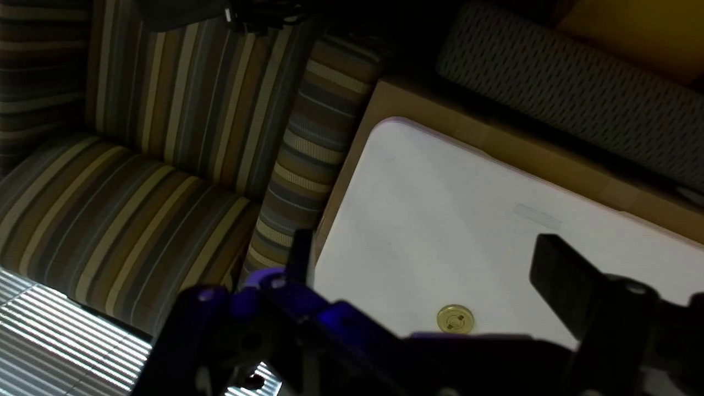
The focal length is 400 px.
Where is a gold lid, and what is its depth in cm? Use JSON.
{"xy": [455, 318], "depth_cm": 75.8}
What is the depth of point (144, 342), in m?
1.244
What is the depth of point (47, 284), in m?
0.898
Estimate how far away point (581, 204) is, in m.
0.639
